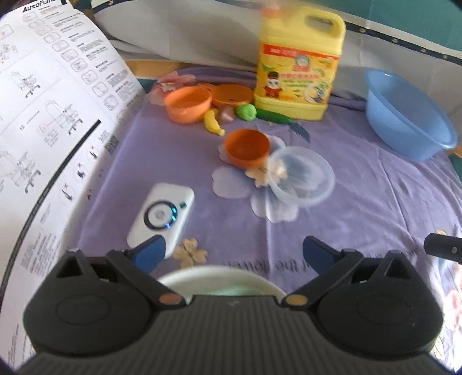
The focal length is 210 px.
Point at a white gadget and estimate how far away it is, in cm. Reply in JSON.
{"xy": [166, 208], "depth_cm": 25.3}
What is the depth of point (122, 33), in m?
0.40
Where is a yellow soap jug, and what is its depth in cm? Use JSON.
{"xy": [300, 39], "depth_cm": 27.9}
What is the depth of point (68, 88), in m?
0.30
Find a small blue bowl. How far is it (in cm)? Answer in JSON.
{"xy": [390, 94], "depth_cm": 42.1}
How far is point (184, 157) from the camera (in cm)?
33.0
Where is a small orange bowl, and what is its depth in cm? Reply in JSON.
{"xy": [246, 146], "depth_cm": 31.9}
